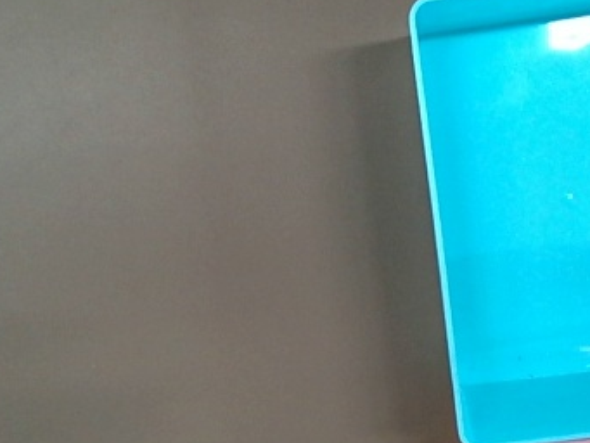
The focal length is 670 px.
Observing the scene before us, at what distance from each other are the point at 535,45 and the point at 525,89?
1.38 inches

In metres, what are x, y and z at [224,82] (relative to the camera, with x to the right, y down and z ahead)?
(-0.059, -0.115, 0.559)

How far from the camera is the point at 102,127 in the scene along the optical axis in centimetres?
57.3

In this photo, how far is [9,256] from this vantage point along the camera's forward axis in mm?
594

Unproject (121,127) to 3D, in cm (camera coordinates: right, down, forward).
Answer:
(-14.6, -8.0, 57.1)

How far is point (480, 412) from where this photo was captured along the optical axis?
0.515 m

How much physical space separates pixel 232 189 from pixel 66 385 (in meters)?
0.233

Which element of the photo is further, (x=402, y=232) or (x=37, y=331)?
(x=37, y=331)

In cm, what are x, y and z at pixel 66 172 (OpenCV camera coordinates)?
(-19.6, -4.2, 58.0)

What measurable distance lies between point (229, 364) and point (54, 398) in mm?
164

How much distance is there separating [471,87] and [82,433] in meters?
0.456

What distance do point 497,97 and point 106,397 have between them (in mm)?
426

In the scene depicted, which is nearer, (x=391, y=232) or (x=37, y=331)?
(x=391, y=232)

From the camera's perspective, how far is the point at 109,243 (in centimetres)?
58.4

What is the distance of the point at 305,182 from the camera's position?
1.847 feet

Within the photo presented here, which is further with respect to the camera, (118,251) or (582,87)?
(118,251)

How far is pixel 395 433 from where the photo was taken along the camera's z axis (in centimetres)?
58.1

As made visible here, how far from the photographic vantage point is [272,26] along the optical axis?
1.806 feet

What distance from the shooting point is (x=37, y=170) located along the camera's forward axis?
583 millimetres

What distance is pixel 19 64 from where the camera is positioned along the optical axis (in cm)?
57.3

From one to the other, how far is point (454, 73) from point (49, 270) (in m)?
0.385
